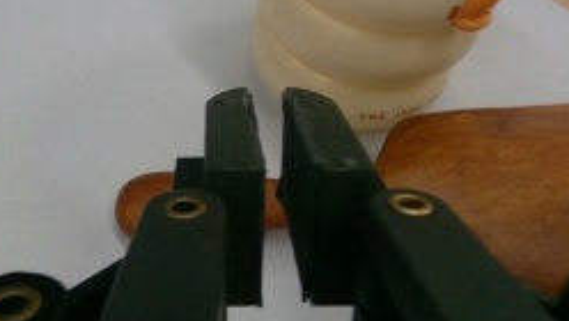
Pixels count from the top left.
Q: Length of the straight line joining point (88, 152) and point (398, 67) in cm?
A: Around 14.0 centimetres, point to point.
Q: Verify: point (372, 280) has smaller depth from the camera than point (430, 152).
A: yes
Q: Under 33 centimetres from the camera, point (1, 92)?
A: yes
Q: In this photo, does point (88, 152) lie less than 10 centimetres from the point the shot was taken from?
A: no
Q: Please tell me the depth of point (398, 67) as seen from the camera. In cm, please.
A: Somewhere near 20.9 centimetres.
